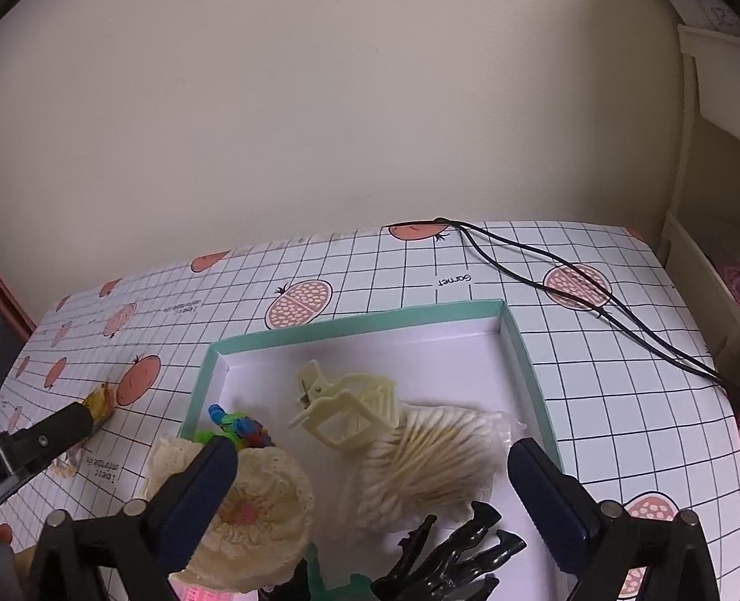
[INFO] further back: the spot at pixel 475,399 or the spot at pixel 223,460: the spot at pixel 475,399
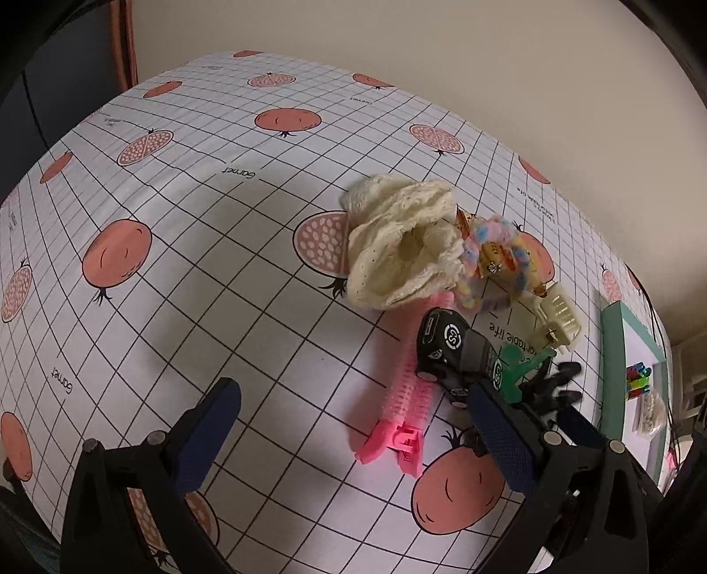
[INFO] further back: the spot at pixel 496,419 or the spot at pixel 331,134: the spot at pixel 331,134
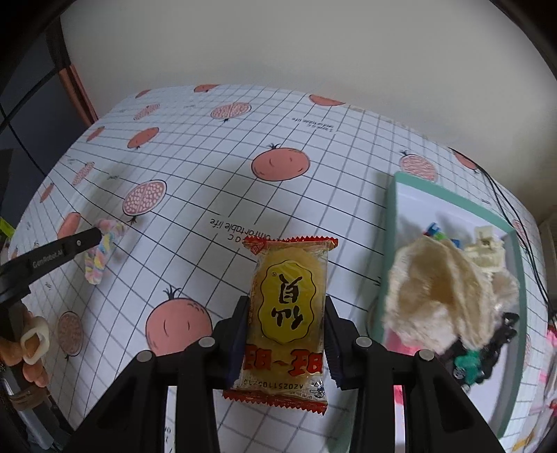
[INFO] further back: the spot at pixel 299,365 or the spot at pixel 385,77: the spot at pixel 385,77
